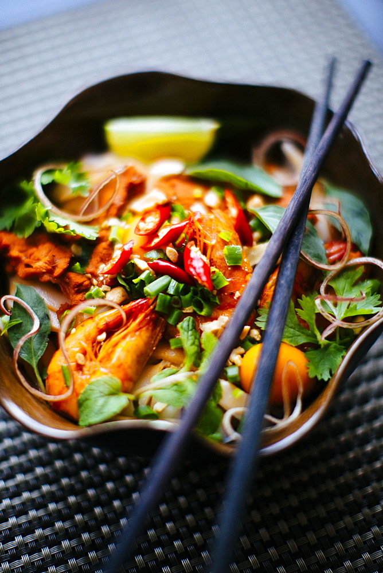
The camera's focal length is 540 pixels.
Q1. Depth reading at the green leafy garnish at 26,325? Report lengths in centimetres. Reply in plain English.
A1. Around 24.0 cm.

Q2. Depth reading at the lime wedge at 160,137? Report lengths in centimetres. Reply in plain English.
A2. Around 30.3 cm.

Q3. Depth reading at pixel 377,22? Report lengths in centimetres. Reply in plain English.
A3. Around 39.8 cm.

